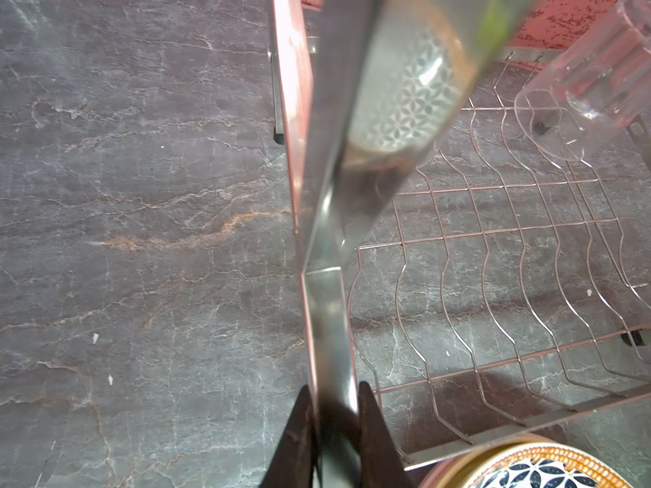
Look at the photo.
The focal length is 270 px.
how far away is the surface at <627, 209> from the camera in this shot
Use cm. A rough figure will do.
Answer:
Approximately 31 centimeters.
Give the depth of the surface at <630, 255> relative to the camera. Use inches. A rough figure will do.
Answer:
The camera is 11 inches from the surface at <630, 255>.
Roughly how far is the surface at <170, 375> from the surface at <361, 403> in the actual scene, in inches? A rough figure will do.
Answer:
About 7 inches apart.
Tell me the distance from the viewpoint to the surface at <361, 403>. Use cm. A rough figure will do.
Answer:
The depth is 8 centimeters.
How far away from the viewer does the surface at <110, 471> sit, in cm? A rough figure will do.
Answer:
Its depth is about 18 centimeters.
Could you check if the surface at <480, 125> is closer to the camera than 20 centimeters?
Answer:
no
